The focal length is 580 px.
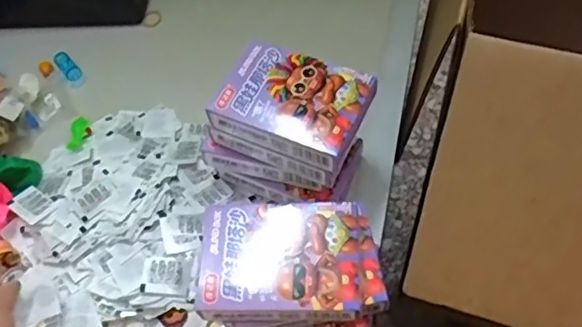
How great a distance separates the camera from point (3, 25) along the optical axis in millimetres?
557

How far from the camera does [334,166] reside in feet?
1.18

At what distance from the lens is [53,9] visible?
0.55m

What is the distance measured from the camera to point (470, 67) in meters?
0.36

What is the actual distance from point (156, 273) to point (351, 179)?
15.2 centimetres

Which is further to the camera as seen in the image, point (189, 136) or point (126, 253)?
point (189, 136)

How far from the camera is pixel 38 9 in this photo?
0.55 meters

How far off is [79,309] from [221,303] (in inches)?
4.73

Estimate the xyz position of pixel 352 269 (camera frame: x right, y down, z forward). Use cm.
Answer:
(3.5, 5.9, 32.7)

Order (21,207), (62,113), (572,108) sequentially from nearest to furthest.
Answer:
(572,108) → (21,207) → (62,113)

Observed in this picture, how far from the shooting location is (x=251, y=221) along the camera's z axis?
0.35 meters

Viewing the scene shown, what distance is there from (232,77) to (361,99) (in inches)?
3.40

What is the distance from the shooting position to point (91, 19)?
55.0 cm

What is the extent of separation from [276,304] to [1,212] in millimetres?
229

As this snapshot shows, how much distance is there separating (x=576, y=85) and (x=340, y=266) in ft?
0.58

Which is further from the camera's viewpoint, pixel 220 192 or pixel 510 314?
pixel 220 192

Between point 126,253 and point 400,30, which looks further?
point 400,30

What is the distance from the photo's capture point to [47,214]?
42.5 centimetres

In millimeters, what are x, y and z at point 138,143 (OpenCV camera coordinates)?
(-121, -16, 462)

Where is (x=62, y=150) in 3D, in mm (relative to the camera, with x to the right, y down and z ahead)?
(-185, -10, 471)

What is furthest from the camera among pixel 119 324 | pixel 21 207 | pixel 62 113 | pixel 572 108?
pixel 62 113

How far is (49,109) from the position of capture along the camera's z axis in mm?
496

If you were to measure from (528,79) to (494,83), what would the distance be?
20 mm
